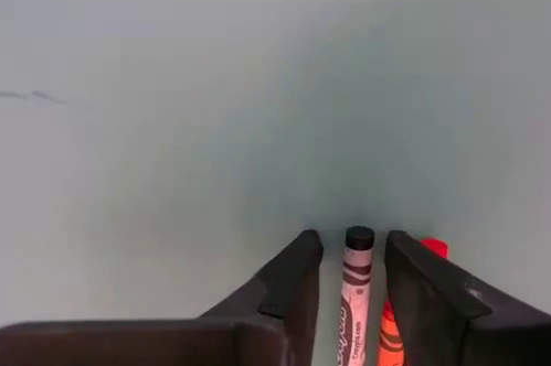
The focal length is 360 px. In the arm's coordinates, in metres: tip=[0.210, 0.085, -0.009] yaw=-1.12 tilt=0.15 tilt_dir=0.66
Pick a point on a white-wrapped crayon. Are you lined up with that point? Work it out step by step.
White-wrapped crayon: pixel (355, 299)
Where the gripper would land: (351, 248)
Offset right in the image: about 0.001 m
Offset up in the image: about -0.013 m
Image right, in the arm's axes = (cos(yaw), sin(yaw)) = (cos(-1.12), sin(-1.12)) = (0.436, -0.900)
Image up, in the arm's axes = (-sin(yaw), cos(yaw)) = (0.900, 0.436)
Move = offset right * image right + offset up * image up = 0.001 * (0.436, -0.900) + (-0.013) * (0.900, 0.436) = (-0.011, -0.007) m
Goal = tip + move = (0.210, 0.085) + (-0.011, -0.007) = (0.199, 0.078) m
Length of the move = sqrt((-0.011)^2 + (-0.007)^2) = 0.013 m
Lined up (within 0.02 m)? 0.013 < 0.02, so yes
